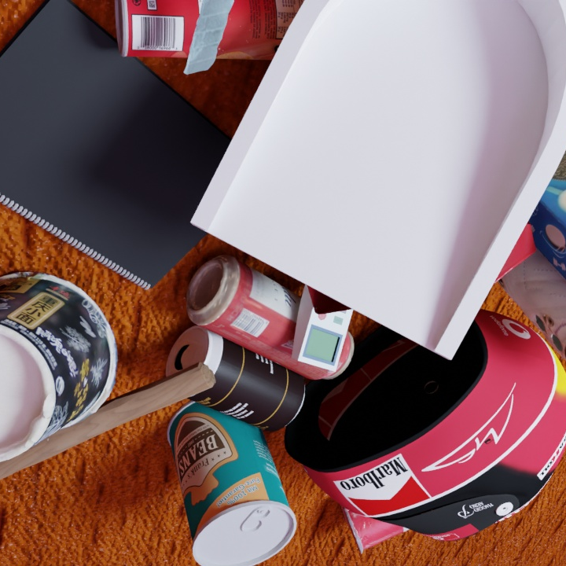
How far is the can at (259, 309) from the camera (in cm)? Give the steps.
Endpoints: (190, 280), (350, 357)
True span ≈ 16.5 cm
Span in the image = √((350 − 190)² + (357 − 280)²) = 178 px
Focal length ≈ 720 px
Distance from the camera = focal length × true span ÷ span in the image = 720 × 16.5 ÷ 178 = 66.7 cm
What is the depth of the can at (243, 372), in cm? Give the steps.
Endpoints: (170, 350), (298, 412)
True span ≈ 13.8 cm
Span in the image = √((298 − 170)² + (412 − 350)²) = 142 px
Distance from the camera = focal length × true span ÷ span in the image = 720 × 13.8 ÷ 142 = 70.0 cm
